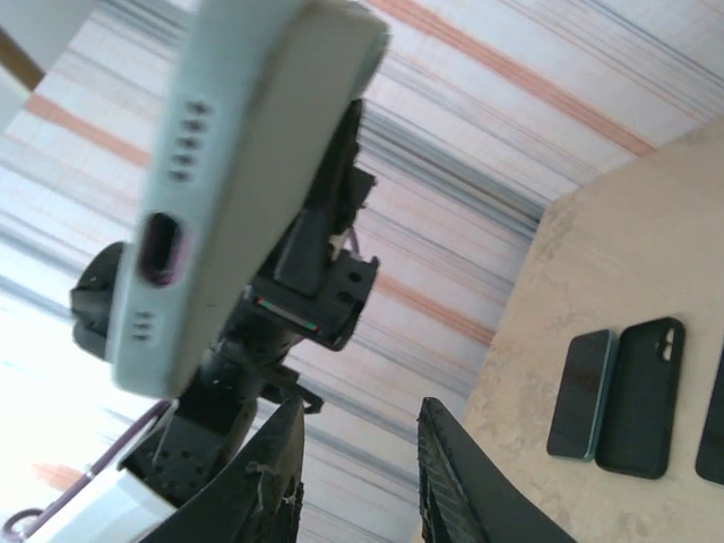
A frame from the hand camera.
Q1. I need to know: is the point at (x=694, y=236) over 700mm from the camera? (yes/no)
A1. No.

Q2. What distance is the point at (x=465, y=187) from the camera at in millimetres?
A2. 877mm.

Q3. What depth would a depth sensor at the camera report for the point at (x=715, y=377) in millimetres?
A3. 357mm.

